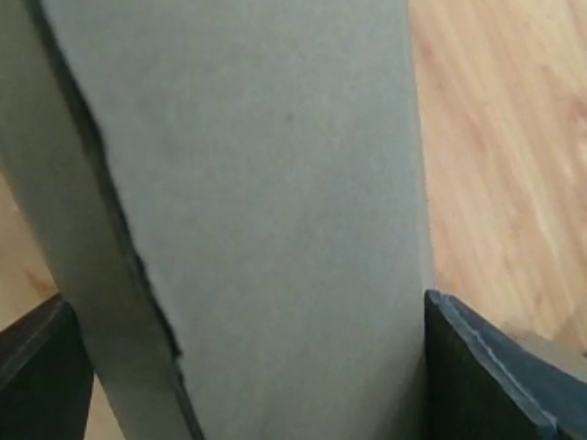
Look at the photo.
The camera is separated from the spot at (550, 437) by 7.9 cm.
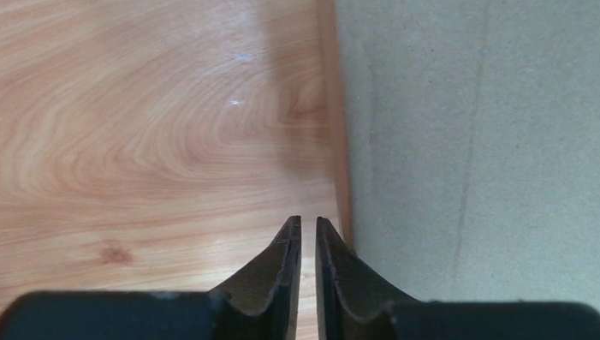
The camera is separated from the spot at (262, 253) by 10.3 cm.
